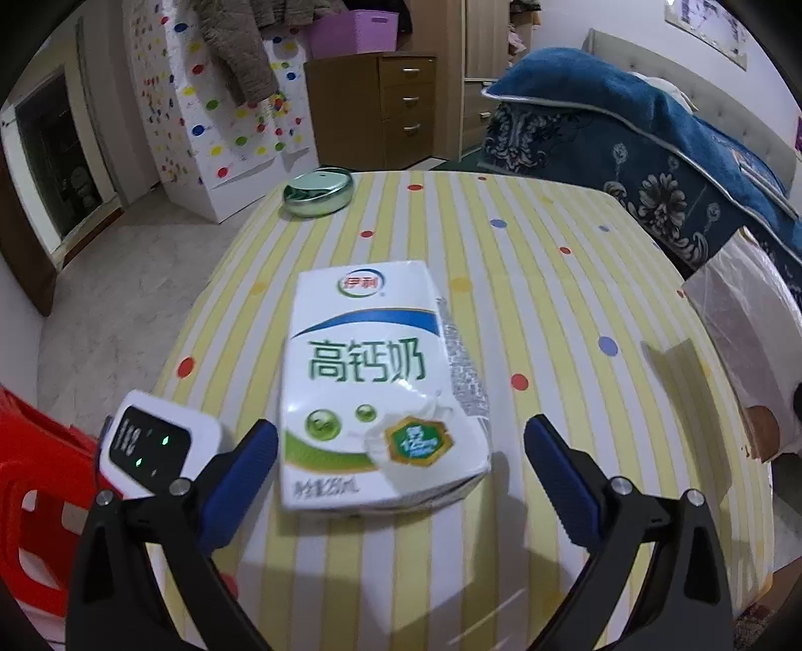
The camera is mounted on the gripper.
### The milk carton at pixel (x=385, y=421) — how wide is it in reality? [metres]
0.076

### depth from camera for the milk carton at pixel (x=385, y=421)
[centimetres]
10.4

